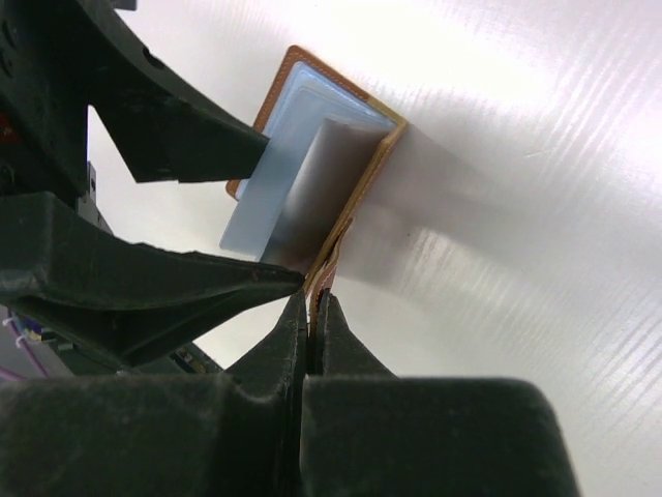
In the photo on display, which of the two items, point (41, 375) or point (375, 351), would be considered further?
point (41, 375)

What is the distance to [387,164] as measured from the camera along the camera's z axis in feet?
0.724

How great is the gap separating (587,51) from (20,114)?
0.202m

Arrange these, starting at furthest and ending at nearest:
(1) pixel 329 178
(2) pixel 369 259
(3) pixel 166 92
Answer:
(2) pixel 369 259 → (1) pixel 329 178 → (3) pixel 166 92

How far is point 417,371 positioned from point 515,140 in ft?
0.441

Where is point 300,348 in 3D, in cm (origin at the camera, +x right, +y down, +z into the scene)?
(-0.8, 2.3, 9.5)

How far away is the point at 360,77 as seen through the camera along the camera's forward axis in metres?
0.219

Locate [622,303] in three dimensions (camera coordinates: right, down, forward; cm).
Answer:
(12.7, 2.3, 17.6)

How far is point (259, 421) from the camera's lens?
0.046 m

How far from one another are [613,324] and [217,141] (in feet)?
0.637

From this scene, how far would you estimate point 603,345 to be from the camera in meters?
0.183

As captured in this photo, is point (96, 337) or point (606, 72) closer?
point (96, 337)

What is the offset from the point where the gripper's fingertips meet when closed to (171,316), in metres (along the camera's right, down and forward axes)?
(-0.055, 0.005, 0.002)

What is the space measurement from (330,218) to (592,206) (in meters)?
0.115

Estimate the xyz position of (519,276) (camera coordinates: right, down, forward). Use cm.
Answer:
(9.0, 1.3, 19.6)

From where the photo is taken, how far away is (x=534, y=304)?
19.5 cm

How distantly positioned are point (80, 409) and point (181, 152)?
0.165 m

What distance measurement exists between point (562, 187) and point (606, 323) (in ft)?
0.211

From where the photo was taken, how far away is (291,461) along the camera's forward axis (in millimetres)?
60

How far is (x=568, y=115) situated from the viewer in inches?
6.85

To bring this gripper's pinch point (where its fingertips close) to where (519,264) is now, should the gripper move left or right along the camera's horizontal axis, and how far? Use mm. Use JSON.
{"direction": "right", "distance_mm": 96}

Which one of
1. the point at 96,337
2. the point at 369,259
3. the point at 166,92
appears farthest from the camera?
the point at 369,259

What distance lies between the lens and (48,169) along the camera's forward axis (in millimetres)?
119

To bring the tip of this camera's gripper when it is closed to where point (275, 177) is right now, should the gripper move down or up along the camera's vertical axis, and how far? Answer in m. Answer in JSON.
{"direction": "up", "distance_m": 0.054}

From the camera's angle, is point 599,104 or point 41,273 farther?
point 599,104

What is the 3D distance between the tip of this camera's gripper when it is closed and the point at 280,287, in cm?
2.8

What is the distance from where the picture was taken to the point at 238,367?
0.084 m
